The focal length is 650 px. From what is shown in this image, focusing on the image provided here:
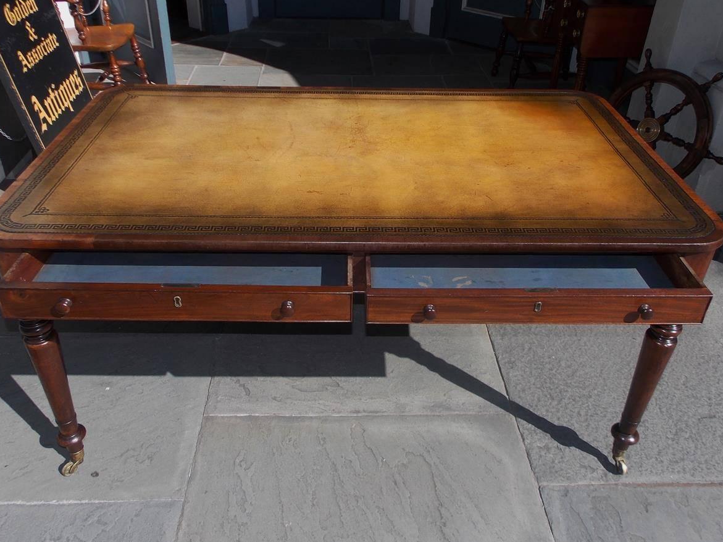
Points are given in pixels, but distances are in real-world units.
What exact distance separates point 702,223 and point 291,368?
1.64m

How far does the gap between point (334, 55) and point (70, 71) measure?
128 inches

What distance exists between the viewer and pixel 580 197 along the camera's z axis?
6.42 ft

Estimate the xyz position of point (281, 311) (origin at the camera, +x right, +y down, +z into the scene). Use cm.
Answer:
(-22, 11, 178)

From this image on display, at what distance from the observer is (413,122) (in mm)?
2427

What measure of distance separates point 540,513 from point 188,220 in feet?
4.81

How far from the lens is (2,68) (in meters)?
2.68

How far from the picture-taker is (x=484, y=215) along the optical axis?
1.85 metres

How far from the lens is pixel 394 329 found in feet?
9.71

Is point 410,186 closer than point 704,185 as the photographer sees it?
Yes

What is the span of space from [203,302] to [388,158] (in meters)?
0.78

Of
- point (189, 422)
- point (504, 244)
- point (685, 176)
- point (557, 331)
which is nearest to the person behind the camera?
point (504, 244)

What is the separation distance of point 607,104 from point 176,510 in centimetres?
218

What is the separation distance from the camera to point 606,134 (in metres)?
2.36

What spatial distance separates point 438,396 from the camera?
2.62m

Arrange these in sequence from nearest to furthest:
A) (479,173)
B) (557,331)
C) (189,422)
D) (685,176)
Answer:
(479,173), (189,422), (557,331), (685,176)

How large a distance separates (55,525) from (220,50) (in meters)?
5.08

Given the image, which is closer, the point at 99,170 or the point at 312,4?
the point at 99,170

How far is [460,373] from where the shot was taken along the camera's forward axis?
274 cm

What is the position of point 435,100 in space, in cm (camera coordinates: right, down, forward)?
(30, -69, 263)

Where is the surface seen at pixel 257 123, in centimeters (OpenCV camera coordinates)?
(-38, -55, 239)

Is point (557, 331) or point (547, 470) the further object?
point (557, 331)

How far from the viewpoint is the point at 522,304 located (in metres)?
1.79
